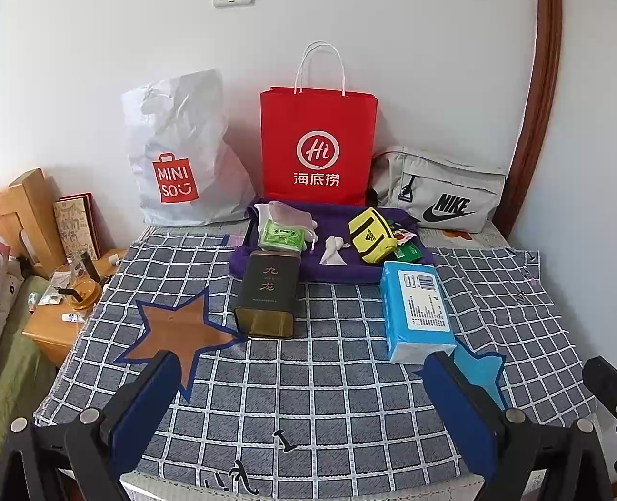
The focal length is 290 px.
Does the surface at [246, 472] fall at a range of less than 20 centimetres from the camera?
No.

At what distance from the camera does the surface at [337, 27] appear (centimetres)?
It's 50.8 centimetres away.

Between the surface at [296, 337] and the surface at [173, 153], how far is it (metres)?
My estimate is 0.384 metres.

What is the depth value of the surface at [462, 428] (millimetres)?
72 millimetres, roughly.

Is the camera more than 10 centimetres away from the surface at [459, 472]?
Yes.

